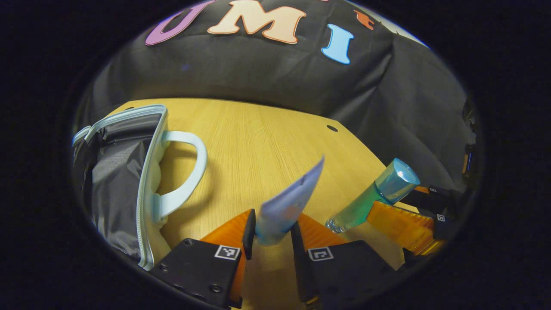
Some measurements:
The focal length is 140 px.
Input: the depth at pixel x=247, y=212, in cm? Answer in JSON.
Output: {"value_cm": 12.6}
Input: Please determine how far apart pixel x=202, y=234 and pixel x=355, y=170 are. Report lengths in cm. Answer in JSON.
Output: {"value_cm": 35.0}
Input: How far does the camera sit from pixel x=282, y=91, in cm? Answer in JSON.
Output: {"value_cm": 49.1}
